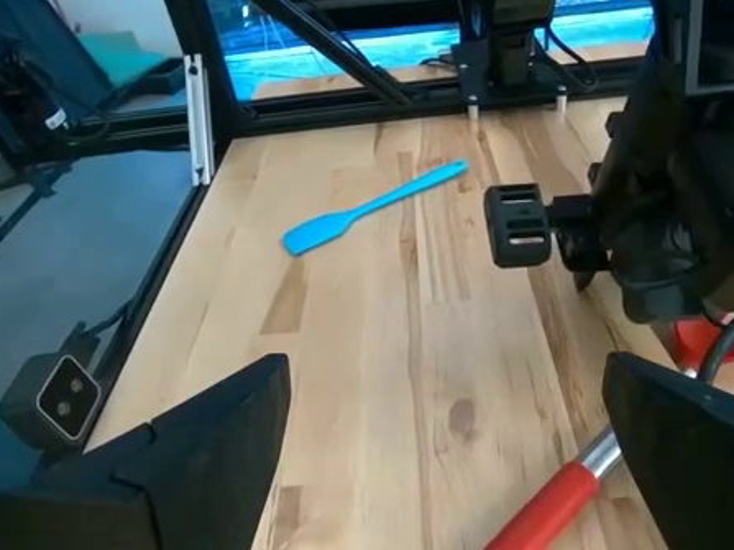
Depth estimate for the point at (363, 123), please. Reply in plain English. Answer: The camera's distance to the point at (363, 123) comes out to 68.0 cm.
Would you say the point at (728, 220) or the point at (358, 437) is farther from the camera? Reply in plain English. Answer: Looking at the point at (728, 220) and the point at (358, 437), the one further back is the point at (358, 437).
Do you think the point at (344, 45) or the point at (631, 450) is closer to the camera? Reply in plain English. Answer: Between the point at (344, 45) and the point at (631, 450), the lens is nearest to the point at (631, 450).
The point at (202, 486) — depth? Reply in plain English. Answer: From where the picture was taken, the point at (202, 486) is about 7.0 cm away.
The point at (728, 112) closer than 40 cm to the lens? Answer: yes
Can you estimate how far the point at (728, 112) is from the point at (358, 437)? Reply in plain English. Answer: Between the point at (358, 437) and the point at (728, 112), the distance is 26.2 cm.
